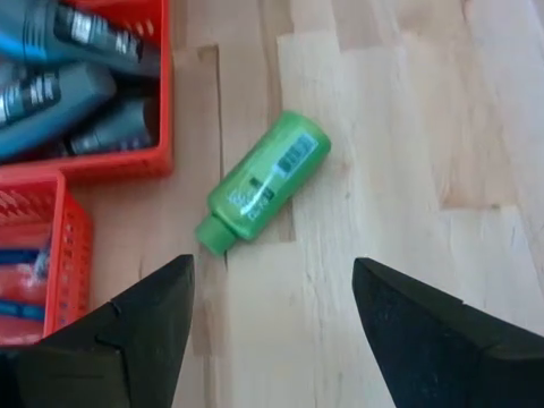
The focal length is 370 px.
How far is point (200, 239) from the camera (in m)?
0.214
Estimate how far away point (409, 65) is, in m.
0.251
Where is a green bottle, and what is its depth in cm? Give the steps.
Location: (262, 180)
Edges: (205, 246), (315, 124)
Apparent size = sqrt((315 - 205)^2 + (246 - 124)^2) = 164 px
Actual size ≈ 9.7 cm
Depth = focal length * actual size / apparent size = 370 * 9.7 / 164 = 21.9 cm
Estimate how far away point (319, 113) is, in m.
0.249
